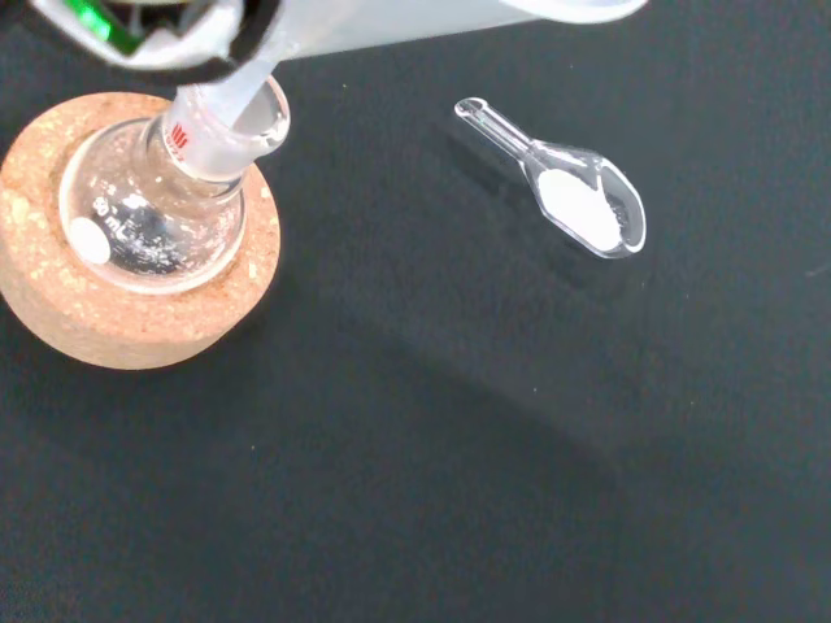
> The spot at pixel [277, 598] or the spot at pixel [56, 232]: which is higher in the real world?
the spot at pixel [56, 232]
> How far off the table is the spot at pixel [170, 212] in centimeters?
4.9 cm
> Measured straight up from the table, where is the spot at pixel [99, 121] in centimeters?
2.9 cm
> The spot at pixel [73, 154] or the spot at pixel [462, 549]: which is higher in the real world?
the spot at pixel [73, 154]
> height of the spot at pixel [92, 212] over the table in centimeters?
3.5 cm
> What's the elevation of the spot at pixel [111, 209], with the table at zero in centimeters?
3.9 cm
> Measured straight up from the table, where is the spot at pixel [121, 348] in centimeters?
2.1 cm
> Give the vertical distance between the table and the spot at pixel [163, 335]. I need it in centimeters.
3.0 cm
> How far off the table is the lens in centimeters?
24.4 cm
